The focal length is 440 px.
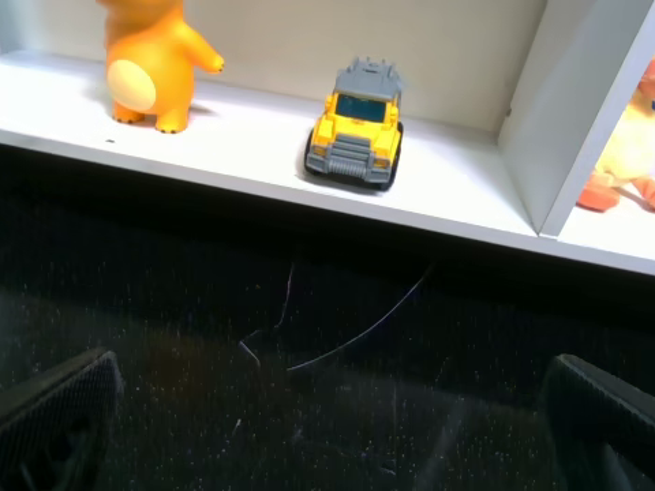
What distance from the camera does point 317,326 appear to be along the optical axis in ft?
1.079

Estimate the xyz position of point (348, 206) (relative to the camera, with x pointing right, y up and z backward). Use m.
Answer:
(0.014, 0.026, -0.300)

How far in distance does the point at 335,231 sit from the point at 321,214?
0.031 metres

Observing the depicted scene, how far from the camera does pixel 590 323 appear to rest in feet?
1.244

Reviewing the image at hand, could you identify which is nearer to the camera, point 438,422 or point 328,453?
point 328,453

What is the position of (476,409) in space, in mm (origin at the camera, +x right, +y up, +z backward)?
(96, -106, -288)

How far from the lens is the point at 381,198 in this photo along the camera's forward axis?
30.3cm

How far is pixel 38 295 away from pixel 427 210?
28.3cm

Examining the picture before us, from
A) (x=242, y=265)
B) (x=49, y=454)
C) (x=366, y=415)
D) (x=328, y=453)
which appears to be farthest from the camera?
(x=242, y=265)

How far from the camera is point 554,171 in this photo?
0.291 meters

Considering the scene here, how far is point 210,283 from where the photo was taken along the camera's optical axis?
0.350 metres

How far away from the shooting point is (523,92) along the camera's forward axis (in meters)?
0.383

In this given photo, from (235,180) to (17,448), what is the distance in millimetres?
246

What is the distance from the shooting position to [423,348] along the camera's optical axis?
32.7 centimetres

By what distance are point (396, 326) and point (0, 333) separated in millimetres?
275

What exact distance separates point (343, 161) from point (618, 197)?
0.228 metres

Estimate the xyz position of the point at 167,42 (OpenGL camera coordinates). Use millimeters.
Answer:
(-112, 141, -302)

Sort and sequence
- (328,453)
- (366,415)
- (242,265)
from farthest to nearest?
(242,265), (366,415), (328,453)

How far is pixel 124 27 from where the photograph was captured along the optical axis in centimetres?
29.3

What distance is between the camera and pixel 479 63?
1.346ft

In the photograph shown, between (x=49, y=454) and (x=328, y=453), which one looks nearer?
(x=49, y=454)

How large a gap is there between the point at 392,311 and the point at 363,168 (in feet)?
0.415

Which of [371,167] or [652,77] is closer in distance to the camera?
[371,167]
